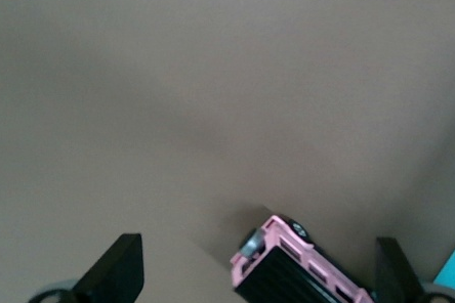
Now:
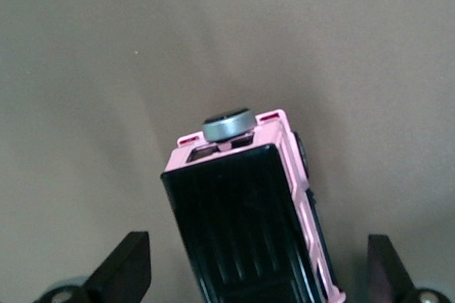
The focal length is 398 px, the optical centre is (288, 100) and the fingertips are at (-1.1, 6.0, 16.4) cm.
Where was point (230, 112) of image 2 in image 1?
[248, 235]
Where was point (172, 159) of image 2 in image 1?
[234, 277]
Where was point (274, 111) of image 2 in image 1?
[270, 218]
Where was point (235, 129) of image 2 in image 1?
[255, 244]
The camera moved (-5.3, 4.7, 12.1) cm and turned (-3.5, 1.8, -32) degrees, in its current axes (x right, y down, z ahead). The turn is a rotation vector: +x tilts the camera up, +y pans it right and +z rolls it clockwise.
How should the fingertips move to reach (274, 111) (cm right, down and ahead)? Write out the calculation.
In image 1: (270, 218)
Lens distortion: small
Corrected for the turn = (270, 218) rotated by (3.5, -1.8, 32) degrees = (206, 163)
Disparity in x = 206 − 274 = -68 px
Pixels from centre = 206 − 288 = -82 px
Depth = (focal length × move right − pixels from centre × move ahead) ÷ disparity = (398 × (-5.3) − (-82) × 12.1) ÷ (-68) = (-2109.4 − (-992.2)) ÷ (-68) = -1117.2 ÷ (-68) = 16.4 cm
Right of the camera = (x − centre x) × depth ÷ focal length = (274 − 288) × 16.4 ÷ 398 = -0.6 cm
Down from the camera = (y − centre y) × depth ÷ focal length = (111 − 100) × 16.4 ÷ 398 = 0.5 cm
From the fingertips = (right, down, depth) − fingertips = (-0.6, 0.5, 16.4) − (-1.1, 6.0, 16.4) = (0.5, -5.5, 0.0) cm
Between the fingers? no
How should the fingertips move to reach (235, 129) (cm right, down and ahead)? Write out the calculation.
In image 1: (255, 244)
Lens distortion: small
Corrected for the turn = (255, 244) rotated by (3.5, -1.8, 32) degrees = (180, 177)
Disparity in x = 180 − 235 = -55 px
Pixels from centre = 180 − 288 = -108 px
Depth = (focal length × move right − pixels from centre × move ahead) ÷ disparity = (398 × (-5.3) − (-108) × 12.1) ÷ (-55) = (-2109.4 − (-1306.8)) ÷ (-55) = -802.6 ÷ (-55) = 14.6 cm
Right of the camera = (x − centre x) × depth ÷ focal length = (235 − 288) × 14.6 ÷ 398 = -1.9 cm
Down from the camera = (y − centre y) × depth ÷ focal length = (129 − 100) × 14.6 ÷ 398 = 1.1 cm
From the fingertips = (right, down, depth) − fingertips = (-1.9, 1.1, 14.6) − (-1.1, 6.0, 16.4) = (-0.8, -4.9, -1.8) cm
Between the fingers? no
